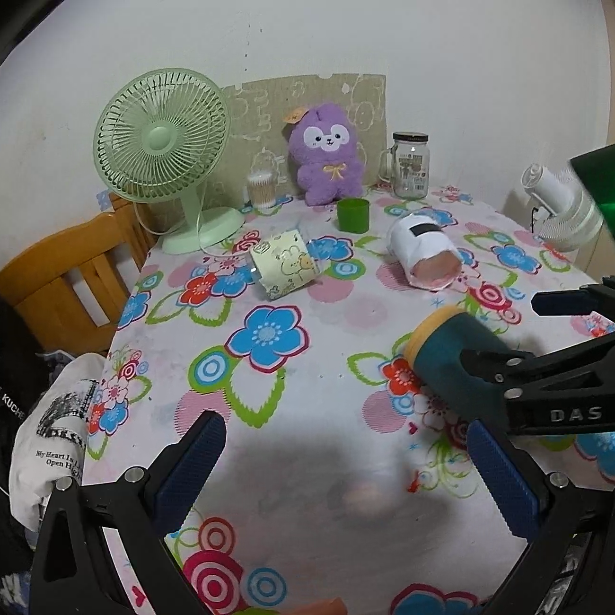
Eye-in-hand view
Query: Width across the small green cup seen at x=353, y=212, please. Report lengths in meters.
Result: around 0.049 meters
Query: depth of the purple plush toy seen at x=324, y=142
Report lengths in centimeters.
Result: around 47.7 centimeters
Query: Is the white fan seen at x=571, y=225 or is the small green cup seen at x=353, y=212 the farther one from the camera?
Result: the white fan
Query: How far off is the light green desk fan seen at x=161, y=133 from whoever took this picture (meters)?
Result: around 0.269 meters
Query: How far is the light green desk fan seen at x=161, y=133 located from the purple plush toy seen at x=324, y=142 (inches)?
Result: around 12.2 inches
